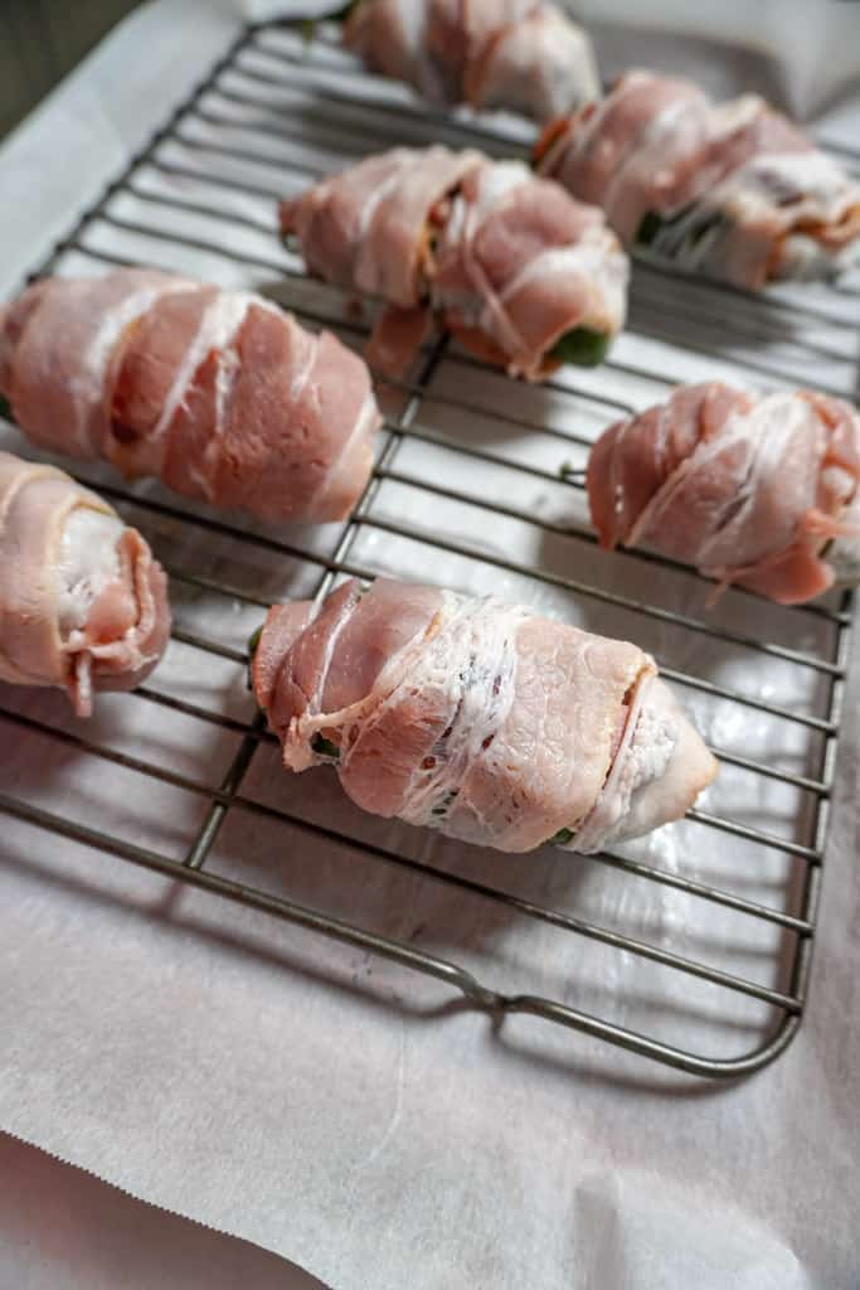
estimated depth of the overlapping bacon wrap located at (477, 718): 0.268 m
estimated depth of the spot at pixel (375, 701): 0.267 m
estimated depth of the spot at pixel (581, 302): 0.340 m
estimated depth of the spot at pixel (98, 439): 0.320 m
estimated depth of the spot at pixel (526, 748): 0.267 m
dist the overlapping bacon wrap located at (477, 718) to the spot at pixel (98, 439): 0.116 m
est. distance the spot at pixel (581, 302) to the spot at pixel (526, 748): 0.126 m
